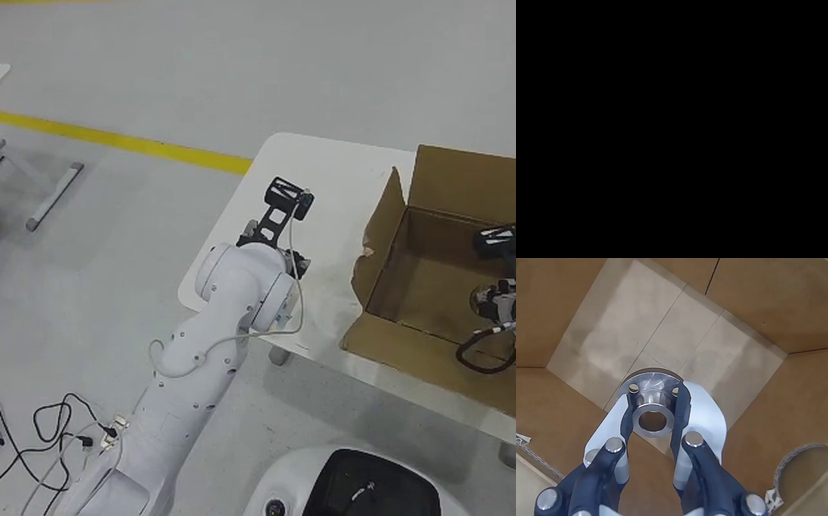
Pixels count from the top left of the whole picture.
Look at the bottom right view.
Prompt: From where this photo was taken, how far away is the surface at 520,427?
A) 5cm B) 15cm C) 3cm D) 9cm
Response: B)

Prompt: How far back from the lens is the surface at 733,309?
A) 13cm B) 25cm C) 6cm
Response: B)

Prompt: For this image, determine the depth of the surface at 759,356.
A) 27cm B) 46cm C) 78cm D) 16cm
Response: A)

